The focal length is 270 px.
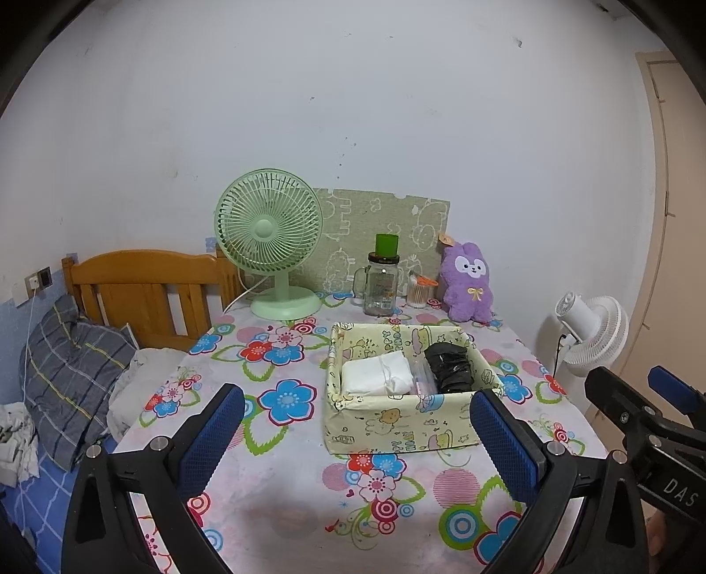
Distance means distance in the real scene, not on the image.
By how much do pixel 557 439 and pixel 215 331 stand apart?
2.140 feet

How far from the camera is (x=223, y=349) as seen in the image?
46.5 centimetres

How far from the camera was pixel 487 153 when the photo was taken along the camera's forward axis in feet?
1.97

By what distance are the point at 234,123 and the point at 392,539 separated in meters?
0.89

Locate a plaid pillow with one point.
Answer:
(71, 371)

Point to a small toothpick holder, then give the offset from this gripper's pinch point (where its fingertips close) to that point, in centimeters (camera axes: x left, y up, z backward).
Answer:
[419,293], offset (-16.4, 7.3, -54.9)

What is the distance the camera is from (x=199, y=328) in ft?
2.53

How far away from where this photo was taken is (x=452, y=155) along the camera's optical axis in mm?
610

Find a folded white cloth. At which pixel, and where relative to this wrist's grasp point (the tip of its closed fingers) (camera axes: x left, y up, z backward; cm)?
(377, 375), offset (-2.7, -4.7, -19.0)

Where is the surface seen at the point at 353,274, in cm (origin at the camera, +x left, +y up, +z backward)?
(0.6, 9.4, -74.5)

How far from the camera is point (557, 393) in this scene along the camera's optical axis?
0.38 meters

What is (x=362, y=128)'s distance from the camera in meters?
0.58

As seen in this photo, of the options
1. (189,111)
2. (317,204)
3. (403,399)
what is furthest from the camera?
(189,111)

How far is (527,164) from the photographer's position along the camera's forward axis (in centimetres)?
60.6

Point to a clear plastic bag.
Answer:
(421, 379)

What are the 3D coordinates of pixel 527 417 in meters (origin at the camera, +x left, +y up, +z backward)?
(-0.264, -0.167, -0.333)

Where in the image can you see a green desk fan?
(271,243)

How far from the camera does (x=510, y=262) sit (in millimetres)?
729

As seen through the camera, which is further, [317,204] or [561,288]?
[561,288]

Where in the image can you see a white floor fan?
(591,331)

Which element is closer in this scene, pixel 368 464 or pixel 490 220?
pixel 368 464

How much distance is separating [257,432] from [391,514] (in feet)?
0.63

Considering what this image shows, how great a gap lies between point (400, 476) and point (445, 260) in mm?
552
